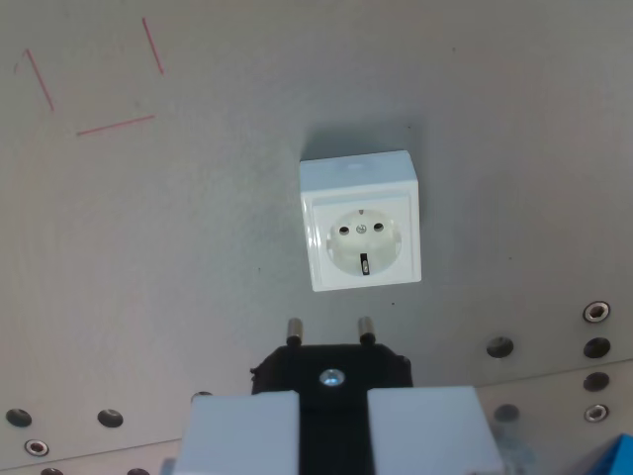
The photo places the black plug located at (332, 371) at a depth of 11.5cm.
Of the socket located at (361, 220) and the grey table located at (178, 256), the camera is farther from the grey table.
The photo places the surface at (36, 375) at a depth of 41.3cm.
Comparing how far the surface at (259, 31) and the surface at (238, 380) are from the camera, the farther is the surface at (238, 380).
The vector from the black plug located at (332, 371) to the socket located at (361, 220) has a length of 21.3cm.
